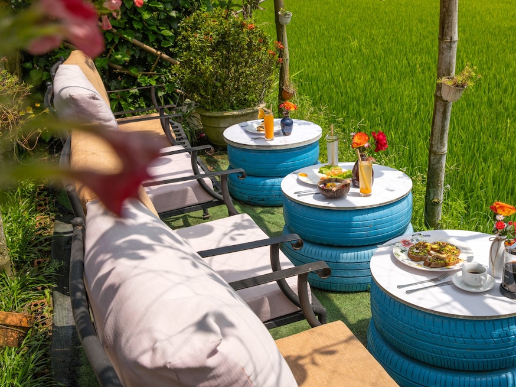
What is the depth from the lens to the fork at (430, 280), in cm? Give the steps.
Opposite edges: (398, 288), (449, 274)
True size across the line of sight ≈ 22.8 cm
Apparent size = √((449 − 398)² + (288 − 274)²) = 53 px
Focal length ≈ 530 px
Distance = focal length × true size / apparent size = 530 × 22.8 / 53 = 228.0 cm
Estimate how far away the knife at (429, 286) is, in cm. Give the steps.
Opposite edges: (405, 292), (453, 281)
True size across the line of sight ≈ 20.4 cm
Apparent size = √((453 − 405)² + (292 − 281)²) = 49 px
Distance = focal length × true size / apparent size = 530 × 20.4 / 49 = 220.7 cm
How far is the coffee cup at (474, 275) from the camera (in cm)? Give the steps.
Opposite edges: (461, 274), (487, 274)
True size across the line of sight ≈ 10.5 cm
Apparent size = 487 − 461 = 26 px
Distance = focal length × true size / apparent size = 530 × 10.5 / 26 = 214.0 cm
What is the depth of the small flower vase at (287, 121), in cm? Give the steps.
Opposite edges: (286, 110), (286, 136)
True size across the line of sight ≈ 20.7 cm
Apparent size = 136 − 110 = 26 px
Distance = focal length × true size / apparent size = 530 × 20.7 / 26 = 422.0 cm
